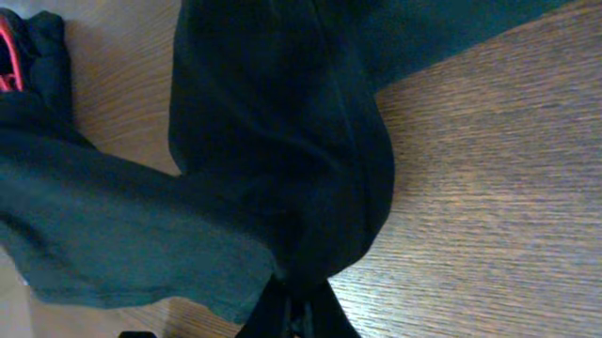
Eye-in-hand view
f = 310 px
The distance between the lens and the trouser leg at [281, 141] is 14.4 cm.
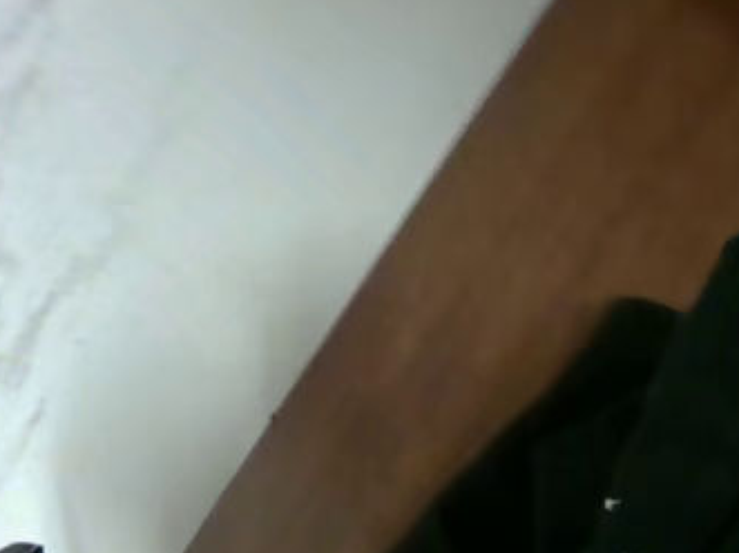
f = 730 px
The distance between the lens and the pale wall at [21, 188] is 24.2 cm.
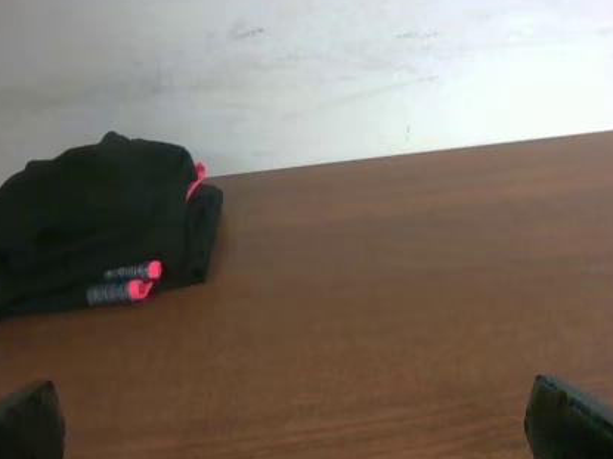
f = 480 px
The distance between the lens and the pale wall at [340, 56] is 56.1 cm.
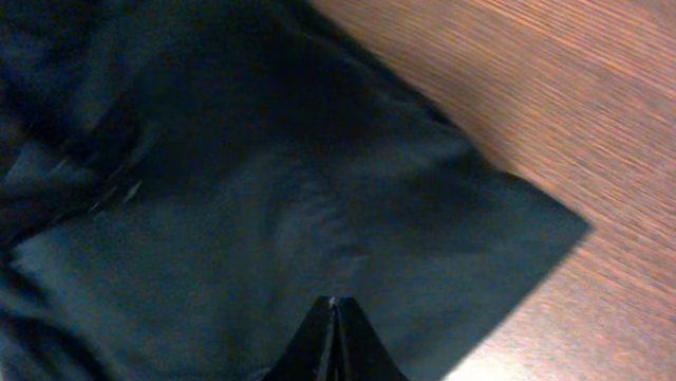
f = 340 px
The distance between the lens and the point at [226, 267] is 20.6 cm.
